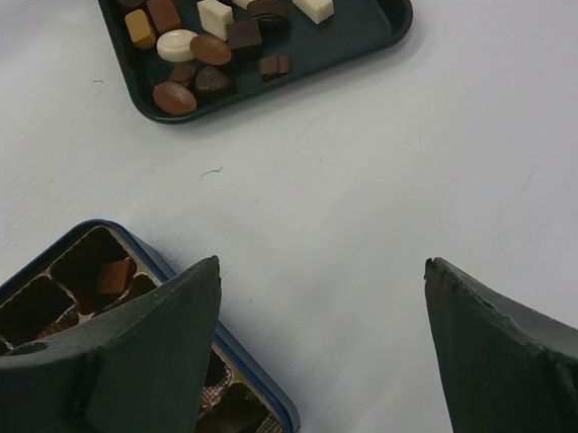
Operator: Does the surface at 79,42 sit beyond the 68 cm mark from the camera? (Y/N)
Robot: N
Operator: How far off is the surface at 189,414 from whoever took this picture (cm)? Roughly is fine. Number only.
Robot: 12
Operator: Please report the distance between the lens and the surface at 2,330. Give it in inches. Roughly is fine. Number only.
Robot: 11
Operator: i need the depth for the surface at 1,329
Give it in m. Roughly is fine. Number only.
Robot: 0.27
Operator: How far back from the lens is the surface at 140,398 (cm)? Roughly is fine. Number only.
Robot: 9
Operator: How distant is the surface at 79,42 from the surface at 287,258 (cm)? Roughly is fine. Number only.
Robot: 27
